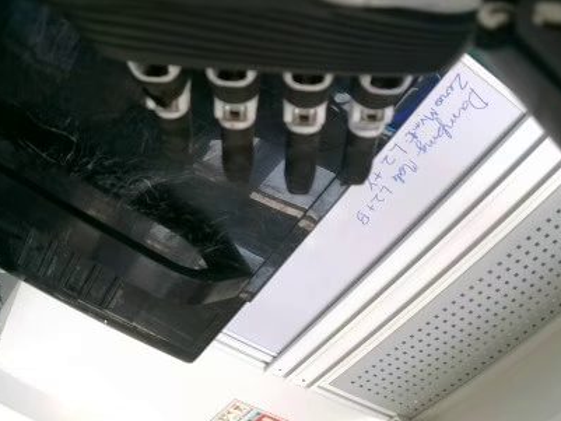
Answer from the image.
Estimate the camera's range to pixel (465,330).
82.0 cm
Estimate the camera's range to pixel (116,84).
25.8 cm
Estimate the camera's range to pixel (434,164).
67.8 cm
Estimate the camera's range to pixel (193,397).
97.3 cm
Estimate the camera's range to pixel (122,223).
30.3 cm
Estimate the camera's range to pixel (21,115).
26.5 cm
